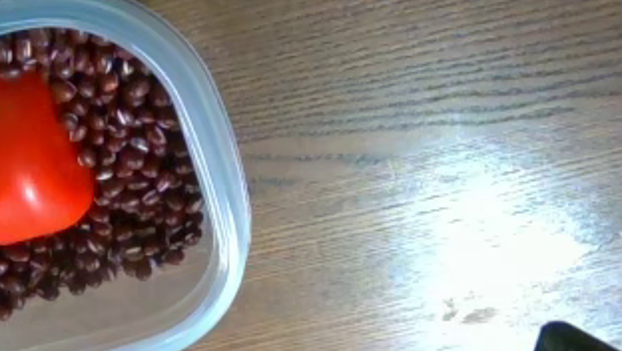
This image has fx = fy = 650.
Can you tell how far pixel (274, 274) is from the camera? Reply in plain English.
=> The camera depth at pixel (274, 274) is 11.0 inches.
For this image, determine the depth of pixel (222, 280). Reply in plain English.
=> Along the camera's viewing axis, pixel (222, 280) is 7.5 inches out.
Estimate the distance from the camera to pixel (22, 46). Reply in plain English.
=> The depth of pixel (22, 46) is 6.6 inches.
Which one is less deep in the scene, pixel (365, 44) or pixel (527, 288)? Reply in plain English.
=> Between pixel (365, 44) and pixel (527, 288), the one more in the foreground is pixel (365, 44).
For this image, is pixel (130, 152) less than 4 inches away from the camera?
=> Nope
